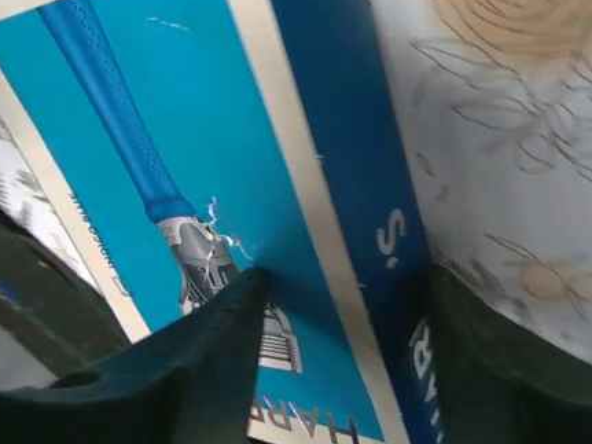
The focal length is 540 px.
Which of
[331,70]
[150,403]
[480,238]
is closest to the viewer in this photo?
[150,403]

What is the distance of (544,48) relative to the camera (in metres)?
0.104

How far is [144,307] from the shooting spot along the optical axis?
0.187 metres

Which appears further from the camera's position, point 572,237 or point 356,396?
point 356,396

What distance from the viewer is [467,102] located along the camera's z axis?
11.9 centimetres

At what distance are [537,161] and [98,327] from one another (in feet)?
0.857

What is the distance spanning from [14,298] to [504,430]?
1.148 feet

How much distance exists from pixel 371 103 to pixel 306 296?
49 millimetres

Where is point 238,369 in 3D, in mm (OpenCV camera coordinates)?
(-11, 29, 110)

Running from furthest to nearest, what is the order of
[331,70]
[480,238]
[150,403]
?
[480,238] → [331,70] → [150,403]

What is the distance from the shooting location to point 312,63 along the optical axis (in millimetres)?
106

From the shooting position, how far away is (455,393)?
0.338ft

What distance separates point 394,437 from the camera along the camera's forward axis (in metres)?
0.145

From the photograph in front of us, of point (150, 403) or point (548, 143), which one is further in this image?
point (548, 143)

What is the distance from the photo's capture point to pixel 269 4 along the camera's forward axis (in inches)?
3.82

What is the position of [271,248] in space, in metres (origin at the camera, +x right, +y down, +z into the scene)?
(-0.006, 0.006, 0.133)

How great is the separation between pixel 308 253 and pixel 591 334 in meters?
0.077

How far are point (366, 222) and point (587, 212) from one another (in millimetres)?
51

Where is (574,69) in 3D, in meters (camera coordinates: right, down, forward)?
(0.056, -0.031, 0.103)

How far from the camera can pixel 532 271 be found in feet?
0.435

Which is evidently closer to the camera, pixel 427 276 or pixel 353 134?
pixel 353 134

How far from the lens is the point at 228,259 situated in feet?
0.479

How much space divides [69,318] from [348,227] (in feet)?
0.842
